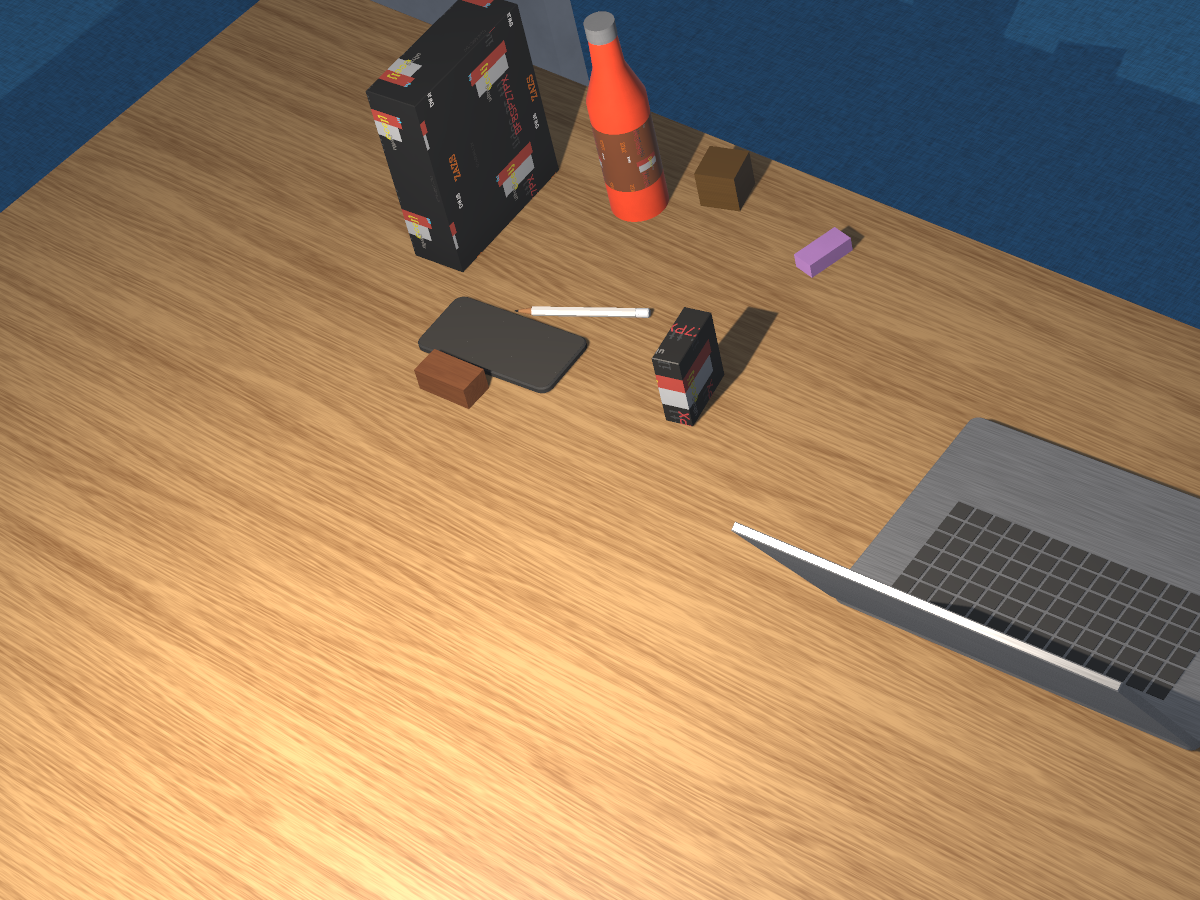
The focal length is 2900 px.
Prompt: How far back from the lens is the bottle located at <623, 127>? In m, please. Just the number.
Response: 2.82

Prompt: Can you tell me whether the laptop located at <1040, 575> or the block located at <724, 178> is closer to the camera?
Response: laptop

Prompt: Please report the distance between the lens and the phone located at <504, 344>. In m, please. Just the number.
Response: 2.81

